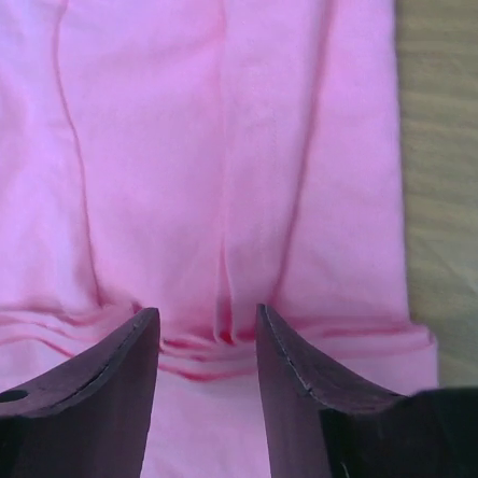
The horizontal offset in the image from the tool tip to the pink cloth located at (190, 156) is 0.9 cm to the left.
The pink cloth located at (190, 156) is at a depth of 19.6 cm.
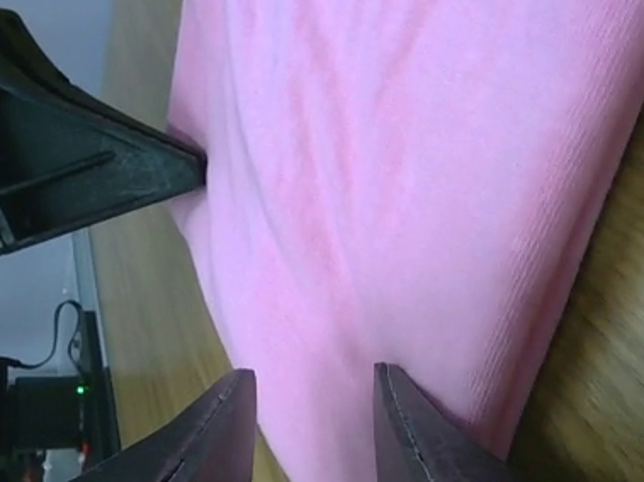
The horizontal offset in the image from the tool tip to the pink cloth located at (415, 60) is 2.0 cm to the right.
The pink cloth located at (415, 60) is at a depth of 12.8 cm.
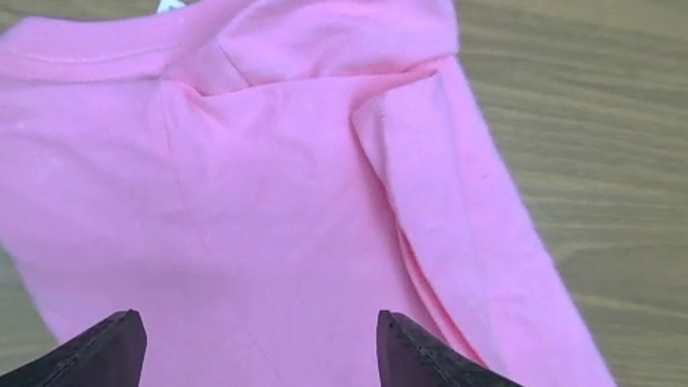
The horizontal offset in the image from the tool tip to the white label located at (168, 2) is 4.2 cm to the left.
The white label located at (168, 2) is at a depth of 24.6 cm.
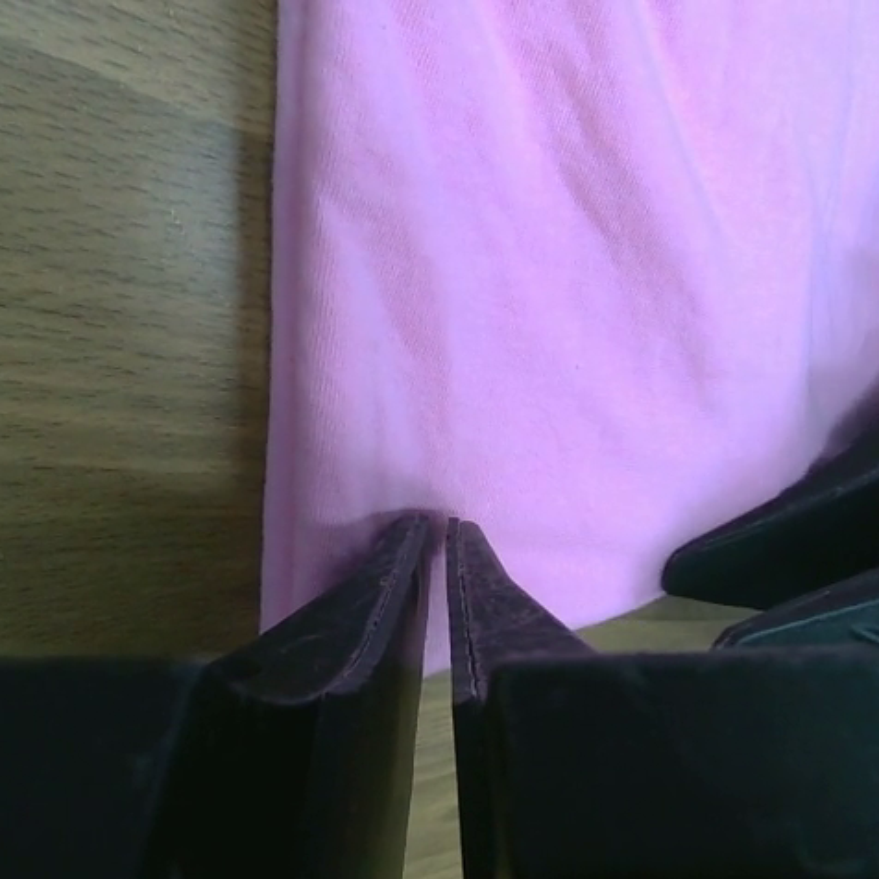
The horizontal offset in the image from the tool tip to the pink cloth located at (615, 253) is 4.1 cm to the right.
The pink cloth located at (615, 253) is at a depth of 16.3 cm.
